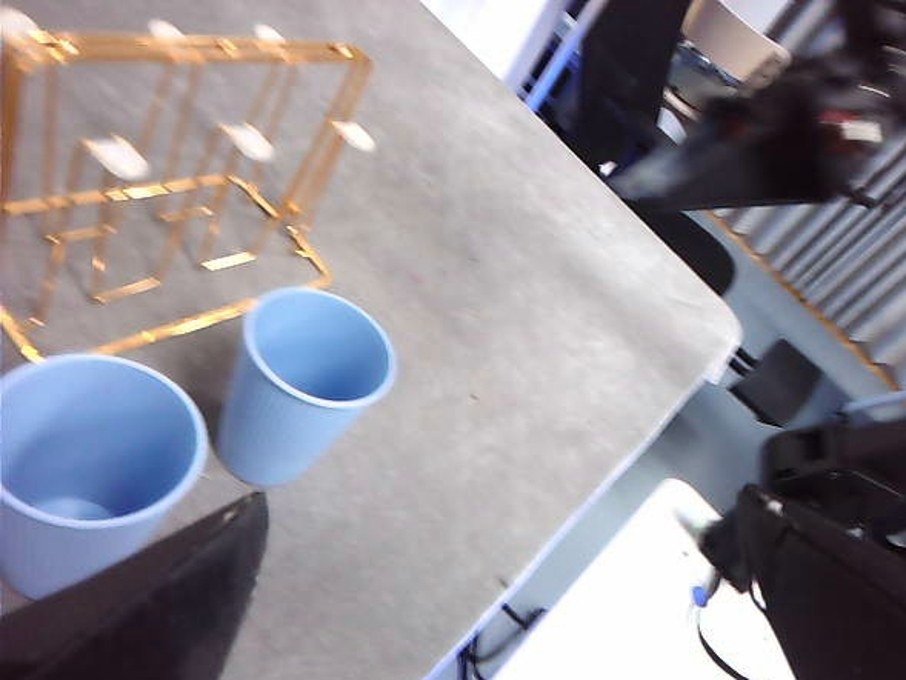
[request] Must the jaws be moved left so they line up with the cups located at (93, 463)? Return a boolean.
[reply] true
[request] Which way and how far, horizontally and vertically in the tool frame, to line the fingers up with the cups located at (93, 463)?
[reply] left: 20.5 centimetres, down: 9.5 centimetres
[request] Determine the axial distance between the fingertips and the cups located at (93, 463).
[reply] around 19.7 centimetres
